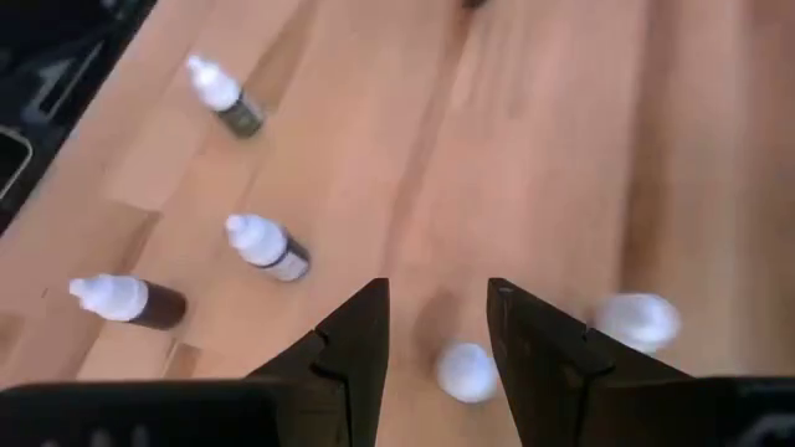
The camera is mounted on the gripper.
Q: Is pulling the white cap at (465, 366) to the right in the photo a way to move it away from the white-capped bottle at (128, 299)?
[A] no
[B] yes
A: [B]
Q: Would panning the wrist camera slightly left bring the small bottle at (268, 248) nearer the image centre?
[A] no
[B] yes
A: [B]
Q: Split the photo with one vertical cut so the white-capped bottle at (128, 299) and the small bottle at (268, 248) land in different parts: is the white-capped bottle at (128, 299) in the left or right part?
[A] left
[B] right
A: [A]
